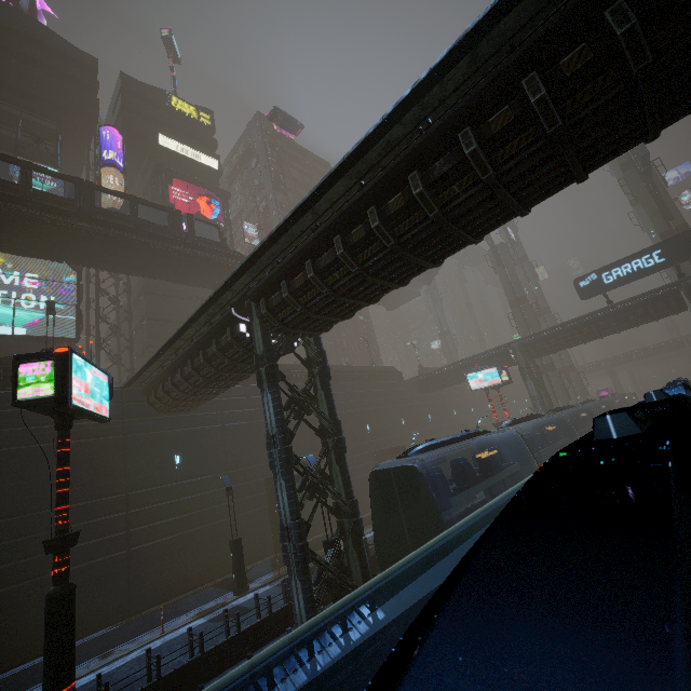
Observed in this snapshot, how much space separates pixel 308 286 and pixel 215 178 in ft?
152

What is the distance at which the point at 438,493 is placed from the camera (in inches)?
421

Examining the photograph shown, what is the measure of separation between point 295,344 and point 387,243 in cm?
758

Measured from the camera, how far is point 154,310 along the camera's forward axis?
114ft

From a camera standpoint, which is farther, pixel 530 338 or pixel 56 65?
pixel 56 65

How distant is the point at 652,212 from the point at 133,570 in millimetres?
52749

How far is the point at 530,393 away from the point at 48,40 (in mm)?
62879

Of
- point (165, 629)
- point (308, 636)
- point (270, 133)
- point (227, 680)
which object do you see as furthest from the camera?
point (270, 133)

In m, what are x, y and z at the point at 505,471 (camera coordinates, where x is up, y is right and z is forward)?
(-4.72, 6.01, 12.95)

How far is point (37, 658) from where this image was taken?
15.0 metres

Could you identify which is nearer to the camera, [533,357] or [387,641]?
[387,641]

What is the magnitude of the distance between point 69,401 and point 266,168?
5586cm

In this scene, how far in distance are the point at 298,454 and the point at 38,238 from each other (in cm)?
2359

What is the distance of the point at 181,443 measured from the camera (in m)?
22.2

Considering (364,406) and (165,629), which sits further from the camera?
(364,406)

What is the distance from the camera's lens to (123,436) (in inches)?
787

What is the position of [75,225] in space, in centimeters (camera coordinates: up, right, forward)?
(806, -1811, 2314)

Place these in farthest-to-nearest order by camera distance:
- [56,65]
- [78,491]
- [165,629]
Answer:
[56,65] → [78,491] → [165,629]

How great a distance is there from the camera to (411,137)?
27.1 ft

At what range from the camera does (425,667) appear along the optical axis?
527 millimetres

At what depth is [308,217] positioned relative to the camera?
1016 centimetres

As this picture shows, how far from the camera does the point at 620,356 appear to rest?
72000 mm

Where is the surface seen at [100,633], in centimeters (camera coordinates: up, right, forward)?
(-1347, -1145, 1617)
